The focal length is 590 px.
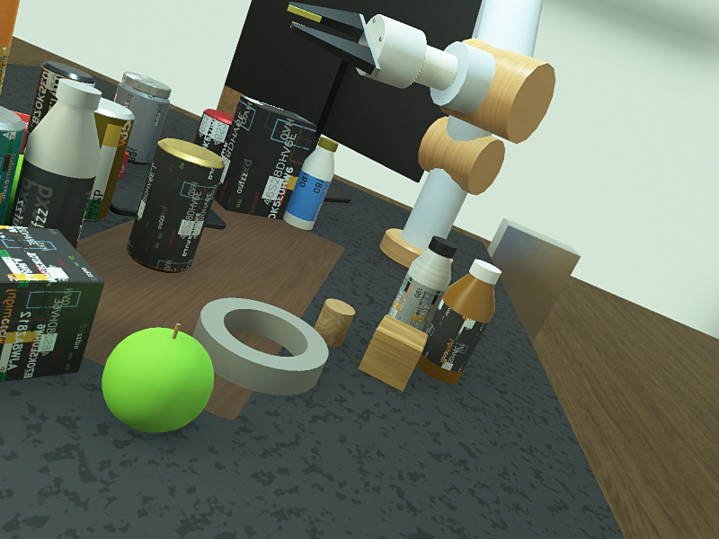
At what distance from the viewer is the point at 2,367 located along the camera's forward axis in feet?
1.159

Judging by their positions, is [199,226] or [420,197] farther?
[420,197]

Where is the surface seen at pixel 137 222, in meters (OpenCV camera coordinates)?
(-0.217, -0.046, 0.574)

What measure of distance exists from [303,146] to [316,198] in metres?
0.083

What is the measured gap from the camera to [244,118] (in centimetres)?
83.9

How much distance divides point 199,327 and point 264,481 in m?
0.156

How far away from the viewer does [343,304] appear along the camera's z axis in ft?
1.945

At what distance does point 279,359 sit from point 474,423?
0.678ft

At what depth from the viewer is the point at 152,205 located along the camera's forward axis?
56.0 centimetres

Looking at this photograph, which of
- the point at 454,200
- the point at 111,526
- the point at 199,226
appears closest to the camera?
the point at 111,526

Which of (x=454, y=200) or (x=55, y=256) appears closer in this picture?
(x=55, y=256)

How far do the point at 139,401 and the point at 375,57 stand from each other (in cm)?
42.0

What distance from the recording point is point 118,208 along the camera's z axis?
0.674 metres

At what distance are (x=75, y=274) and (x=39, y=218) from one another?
4.68 inches

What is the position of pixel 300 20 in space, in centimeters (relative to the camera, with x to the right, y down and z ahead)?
(-12.1, -51.1, 119.9)

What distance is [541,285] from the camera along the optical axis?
2085mm

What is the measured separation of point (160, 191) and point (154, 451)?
278mm

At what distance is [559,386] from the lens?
8.279 ft

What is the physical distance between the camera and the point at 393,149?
1.112 meters

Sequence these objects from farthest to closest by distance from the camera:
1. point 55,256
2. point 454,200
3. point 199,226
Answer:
point 454,200 → point 199,226 → point 55,256

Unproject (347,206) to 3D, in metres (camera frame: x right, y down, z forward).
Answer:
(-0.025, -0.132, 1.215)

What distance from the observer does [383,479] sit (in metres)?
0.421
